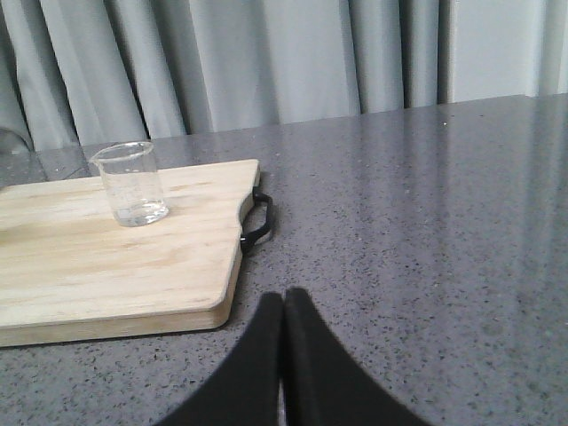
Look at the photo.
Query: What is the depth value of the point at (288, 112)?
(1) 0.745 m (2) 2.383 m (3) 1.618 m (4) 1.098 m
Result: 1
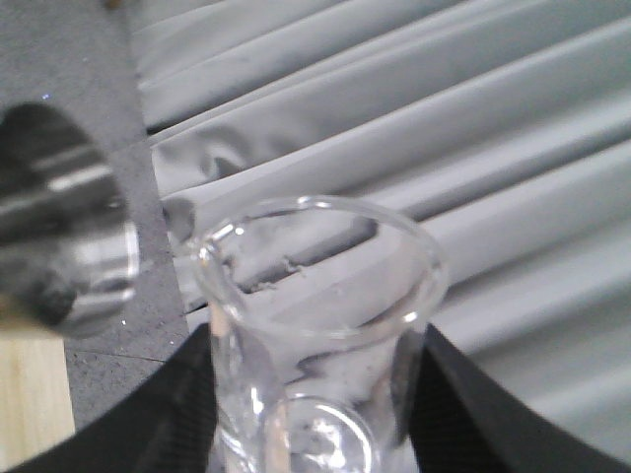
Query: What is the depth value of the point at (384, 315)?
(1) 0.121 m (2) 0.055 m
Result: 1
